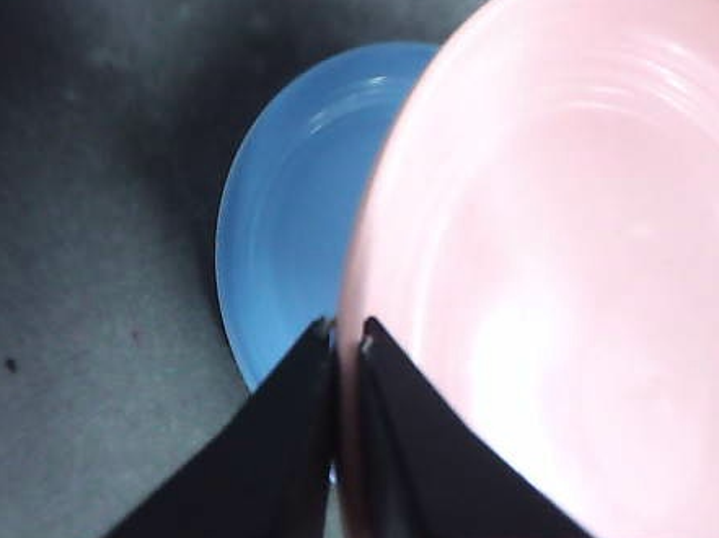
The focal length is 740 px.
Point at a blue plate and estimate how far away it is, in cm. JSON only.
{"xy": [299, 171], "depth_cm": 31.6}
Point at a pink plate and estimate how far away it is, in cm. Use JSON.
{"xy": [604, 245], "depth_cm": 16.3}
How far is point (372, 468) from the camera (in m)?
0.101
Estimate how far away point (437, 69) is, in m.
0.133
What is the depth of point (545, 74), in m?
0.159
